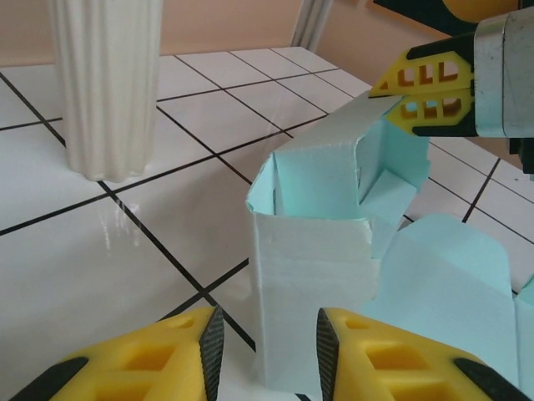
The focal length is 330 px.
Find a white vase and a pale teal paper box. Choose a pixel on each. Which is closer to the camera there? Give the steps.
White vase: at (106, 39), depth ≈ 17.1 cm
Pale teal paper box: at (330, 195), depth ≈ 13.8 cm
Compare the depths: 13.8 < 17.1
Closer: pale teal paper box
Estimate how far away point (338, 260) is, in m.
0.11
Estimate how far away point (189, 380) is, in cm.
6.3
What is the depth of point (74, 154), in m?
0.22
